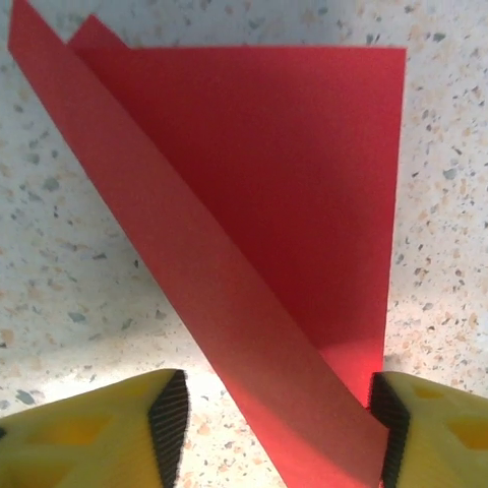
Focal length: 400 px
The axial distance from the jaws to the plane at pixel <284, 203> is 33 millimeters.
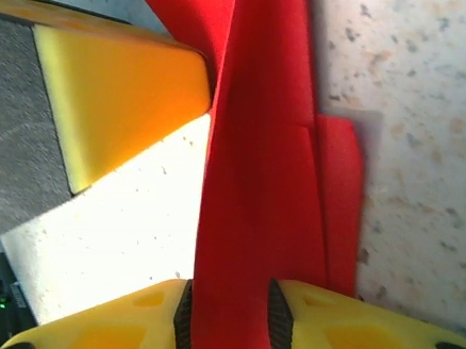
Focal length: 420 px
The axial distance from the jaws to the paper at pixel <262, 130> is 14 millimeters.
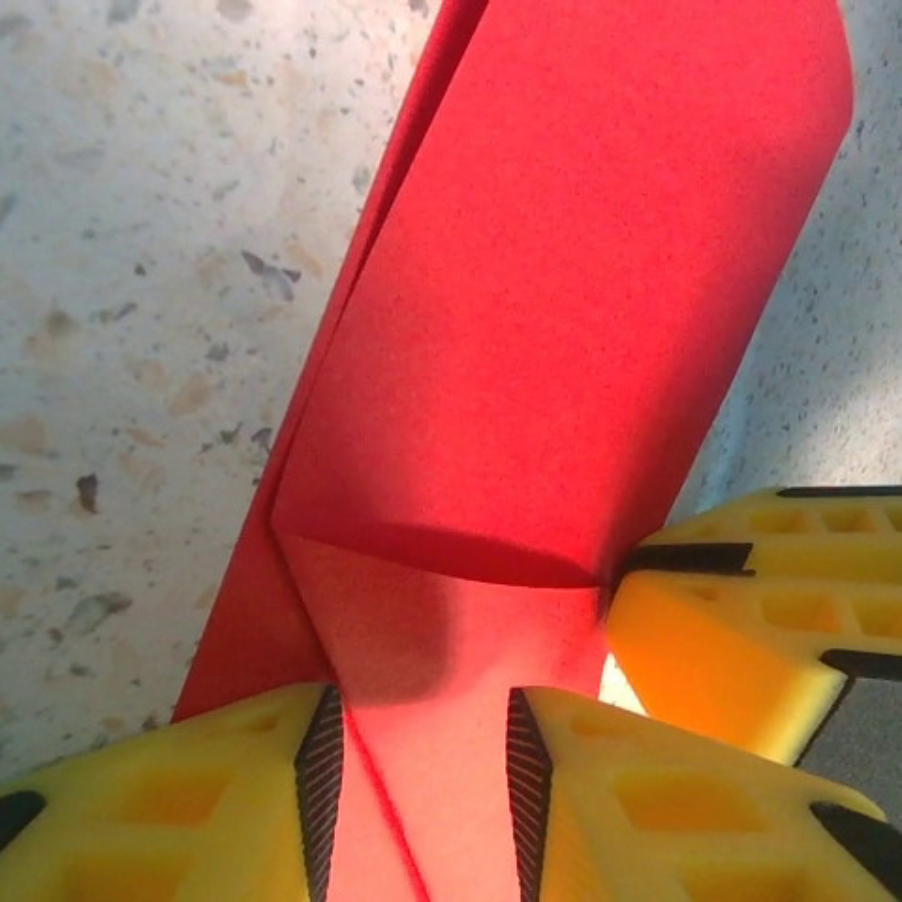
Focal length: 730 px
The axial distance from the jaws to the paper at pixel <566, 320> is 34 millimeters.
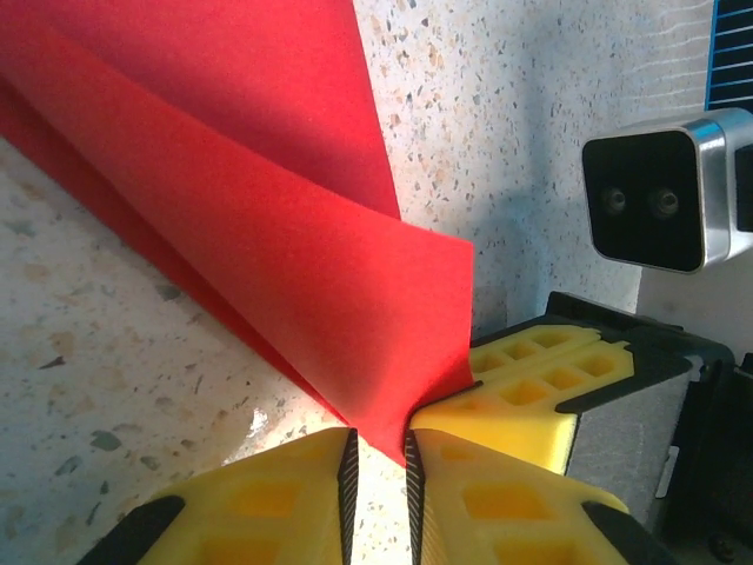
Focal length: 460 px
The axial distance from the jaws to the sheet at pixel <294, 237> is 7 millimeters.
